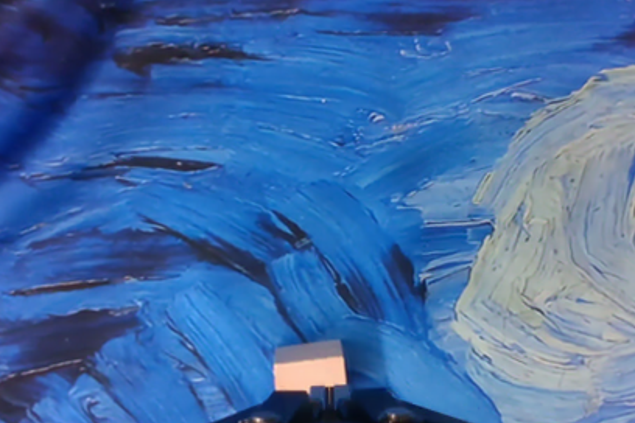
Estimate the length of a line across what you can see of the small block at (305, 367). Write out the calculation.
Real span ≈ 2.9 cm
Edge pixels: (275, 372), (344, 362)
Span in the image = √((344 - 275)² + (372 - 362)²) = 70 px
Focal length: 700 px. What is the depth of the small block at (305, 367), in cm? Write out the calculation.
Distance from the camera = focal length × real span / span in the image = 700 × 2.9 / 70 = 29.0 cm
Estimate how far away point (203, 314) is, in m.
0.320
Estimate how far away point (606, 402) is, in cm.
32.9
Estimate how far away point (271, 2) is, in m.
0.315
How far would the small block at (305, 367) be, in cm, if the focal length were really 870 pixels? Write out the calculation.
Distance from the camera = focal length × real span / span in the image = 870 × 2.9 / 70 = 36.0 cm
